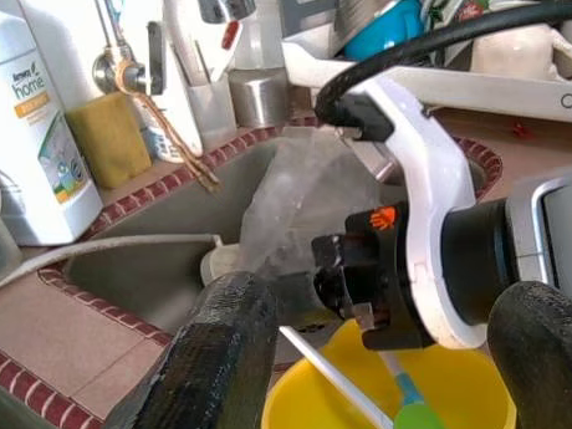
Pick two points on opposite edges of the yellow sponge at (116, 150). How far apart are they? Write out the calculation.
True size ~ 8.9 cm
Endpoints: (93, 101), (129, 178)
Size in the image = sqrt((129 - 93)**2 + (178 - 101)**2) = 85 px
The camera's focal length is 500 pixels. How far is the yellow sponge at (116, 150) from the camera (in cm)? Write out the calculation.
Distance = focal length * true size / size in the image = 500 * 8.9 / 85 = 52.4 cm
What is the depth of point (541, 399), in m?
0.08
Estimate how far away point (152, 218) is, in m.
0.56
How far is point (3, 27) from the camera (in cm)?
39.8
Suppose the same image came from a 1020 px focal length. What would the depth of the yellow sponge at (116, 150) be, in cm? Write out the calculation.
Distance = focal length * true size / size in the image = 1020 * 8.9 / 85 = 106.8 cm
